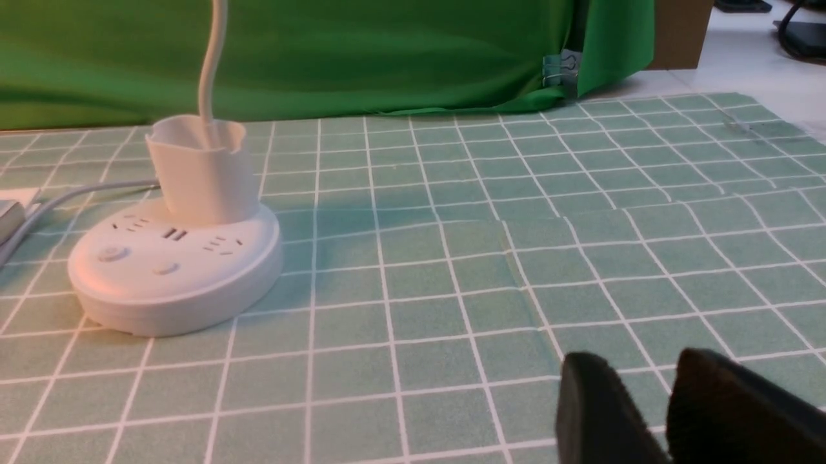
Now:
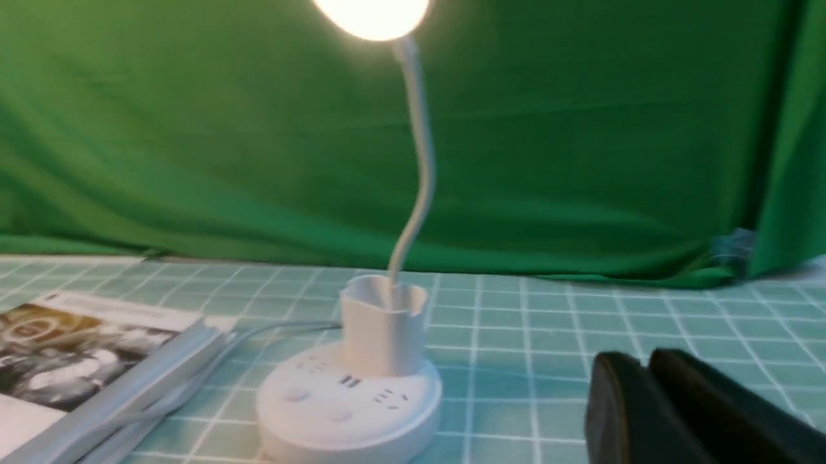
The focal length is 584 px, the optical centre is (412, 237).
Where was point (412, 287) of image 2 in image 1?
[229, 124]
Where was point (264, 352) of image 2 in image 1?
[77, 220]
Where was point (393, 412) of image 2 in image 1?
[227, 257]
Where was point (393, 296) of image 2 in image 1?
[209, 135]
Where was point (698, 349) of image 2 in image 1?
[532, 166]
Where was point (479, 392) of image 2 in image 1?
[324, 231]
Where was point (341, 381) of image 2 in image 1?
[164, 236]
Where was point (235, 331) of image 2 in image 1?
[37, 202]
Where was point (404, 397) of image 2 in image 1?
[238, 242]
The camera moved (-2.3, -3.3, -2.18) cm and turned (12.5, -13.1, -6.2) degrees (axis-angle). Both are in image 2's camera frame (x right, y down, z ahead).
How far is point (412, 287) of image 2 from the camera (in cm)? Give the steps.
In image 1: (229, 124)
Lens distortion: small
Without the rotation = (229, 124) rotated by (-12.5, 13.1, 6.2) degrees = (376, 244)
Parallax in y = 244 − 287 = -43 px
Pixels from centre = 244 − 237 = 7 px
Depth = (focal length × move down − pixels from centre × move ahead) ÷ parallax = (584 × (-3.3) − 7 × (-2.18)) ÷ (-43) = (-1927.2 − (-15.26)) ÷ (-43) = -1911.94 ÷ (-43) = 44.5 cm
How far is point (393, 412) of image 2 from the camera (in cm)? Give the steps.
In image 1: (227, 257)
Lens distortion: small
Without the rotation = (227, 257) rotated by (-12.5, 13.1, 6.2) degrees = (356, 371)
Parallax in y = 371 − 412 = -41 px
Pixels from centre = 371 − 237 = 134 px
Depth = (focal length × move down − pixels from centre × move ahead) ÷ parallax = (584 × (-3.3) − 134 × (-2.18)) ÷ (-41) = (-1927.2 − (-292.12)) ÷ (-41) = -1635.08 ÷ (-41) = 39.9 cm
